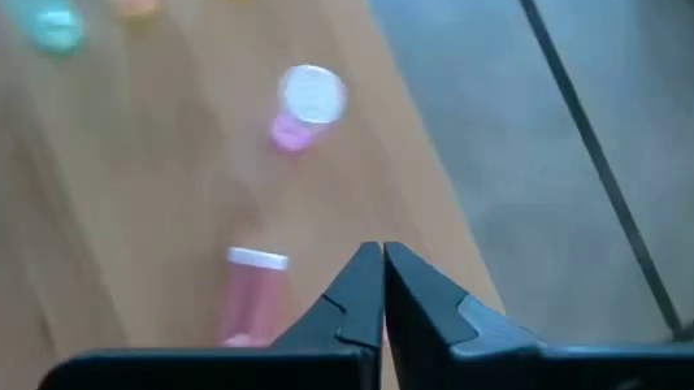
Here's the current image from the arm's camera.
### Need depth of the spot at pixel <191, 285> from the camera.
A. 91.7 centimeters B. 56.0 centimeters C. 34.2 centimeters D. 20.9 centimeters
D. 20.9 centimeters

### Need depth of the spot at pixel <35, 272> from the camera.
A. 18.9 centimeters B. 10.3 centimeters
A. 18.9 centimeters

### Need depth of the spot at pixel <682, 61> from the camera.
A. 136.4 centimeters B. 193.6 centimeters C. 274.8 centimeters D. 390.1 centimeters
B. 193.6 centimeters

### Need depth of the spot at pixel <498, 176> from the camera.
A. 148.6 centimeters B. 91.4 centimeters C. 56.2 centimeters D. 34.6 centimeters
A. 148.6 centimeters

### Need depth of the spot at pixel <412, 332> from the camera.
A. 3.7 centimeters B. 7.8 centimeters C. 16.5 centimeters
B. 7.8 centimeters

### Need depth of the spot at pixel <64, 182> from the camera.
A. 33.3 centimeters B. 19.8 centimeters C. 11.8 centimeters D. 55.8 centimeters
B. 19.8 centimeters

